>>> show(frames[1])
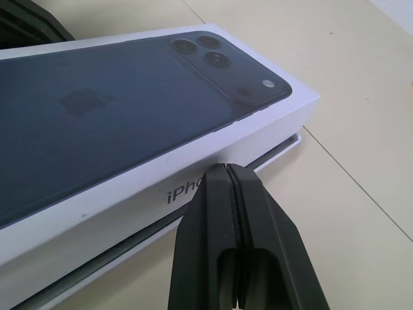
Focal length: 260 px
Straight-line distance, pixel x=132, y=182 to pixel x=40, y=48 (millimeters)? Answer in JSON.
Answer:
{"answer_mm": 85}
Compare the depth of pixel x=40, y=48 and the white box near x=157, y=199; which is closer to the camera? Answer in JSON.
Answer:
{"answer": "white box near x=157, y=199"}
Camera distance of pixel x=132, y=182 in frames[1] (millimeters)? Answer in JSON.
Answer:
{"answer_mm": 83}
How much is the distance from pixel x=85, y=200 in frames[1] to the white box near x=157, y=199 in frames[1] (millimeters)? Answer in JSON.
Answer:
{"answer_mm": 25}
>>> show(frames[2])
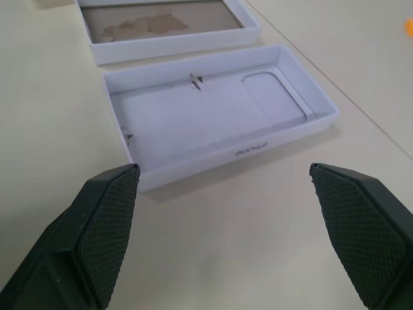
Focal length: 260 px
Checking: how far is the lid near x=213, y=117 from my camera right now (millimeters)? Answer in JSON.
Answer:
{"answer_mm": 226}
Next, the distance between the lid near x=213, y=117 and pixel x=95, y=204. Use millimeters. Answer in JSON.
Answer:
{"answer_mm": 170}
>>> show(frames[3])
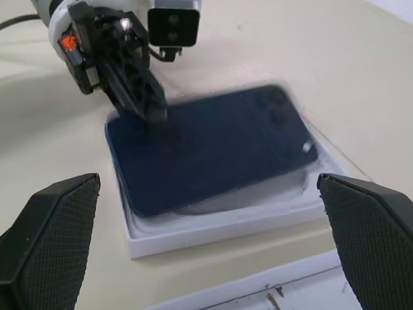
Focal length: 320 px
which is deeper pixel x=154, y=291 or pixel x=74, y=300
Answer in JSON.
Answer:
{"answer": "pixel x=154, y=291"}
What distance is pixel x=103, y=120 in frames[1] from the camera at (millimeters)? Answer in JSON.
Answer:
{"answer_mm": 96}
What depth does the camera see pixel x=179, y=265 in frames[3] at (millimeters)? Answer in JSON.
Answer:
{"answer_mm": 207}
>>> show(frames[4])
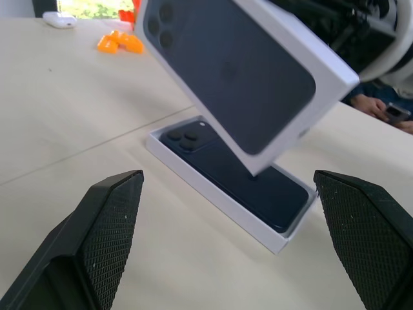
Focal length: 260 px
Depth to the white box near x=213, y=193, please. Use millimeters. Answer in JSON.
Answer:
{"answer_mm": 243}
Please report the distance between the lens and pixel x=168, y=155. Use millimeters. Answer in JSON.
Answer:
{"answer_mm": 266}
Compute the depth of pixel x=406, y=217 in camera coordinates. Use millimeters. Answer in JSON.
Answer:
{"answer_mm": 64}
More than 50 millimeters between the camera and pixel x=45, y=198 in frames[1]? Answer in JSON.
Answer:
{"answer": true}
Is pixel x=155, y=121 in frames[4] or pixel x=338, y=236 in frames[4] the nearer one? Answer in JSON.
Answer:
{"answer": "pixel x=338, y=236 in frames[4]"}
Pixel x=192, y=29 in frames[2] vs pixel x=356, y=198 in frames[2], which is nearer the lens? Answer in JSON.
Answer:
{"answer": "pixel x=356, y=198 in frames[2]"}
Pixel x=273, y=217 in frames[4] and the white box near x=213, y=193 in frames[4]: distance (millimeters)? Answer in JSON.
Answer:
{"answer_mm": 59}
